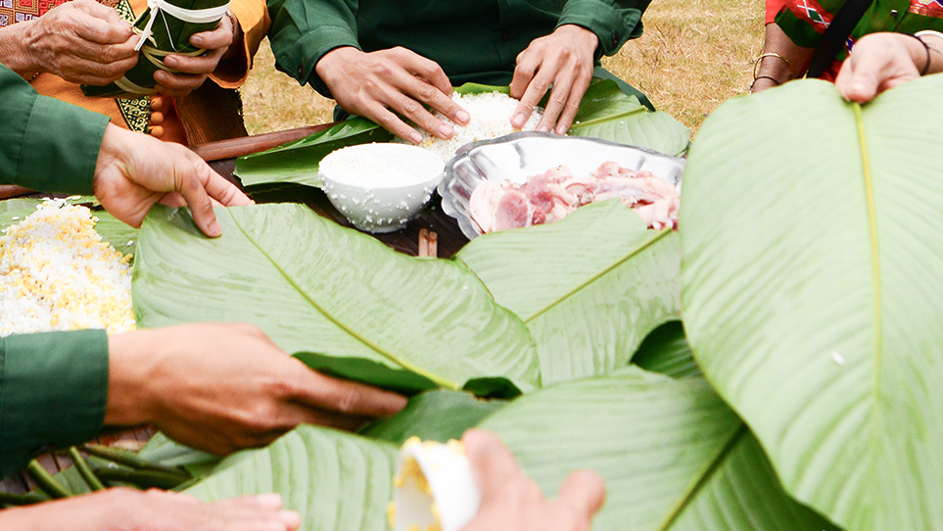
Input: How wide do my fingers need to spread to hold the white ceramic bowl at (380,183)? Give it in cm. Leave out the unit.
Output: 12.0
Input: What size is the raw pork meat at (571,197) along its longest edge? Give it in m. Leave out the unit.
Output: 0.206
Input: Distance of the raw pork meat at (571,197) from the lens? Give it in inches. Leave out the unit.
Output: 67.2
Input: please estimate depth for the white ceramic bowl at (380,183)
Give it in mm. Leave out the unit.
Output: 1764
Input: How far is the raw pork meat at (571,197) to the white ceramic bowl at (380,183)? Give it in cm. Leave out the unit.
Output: 19.3
